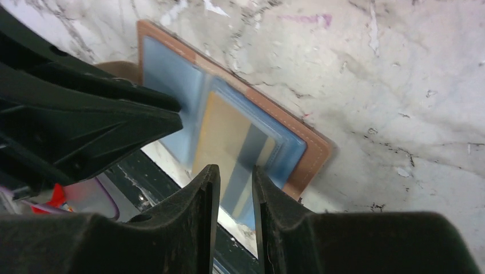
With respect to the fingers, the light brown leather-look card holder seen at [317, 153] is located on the right.
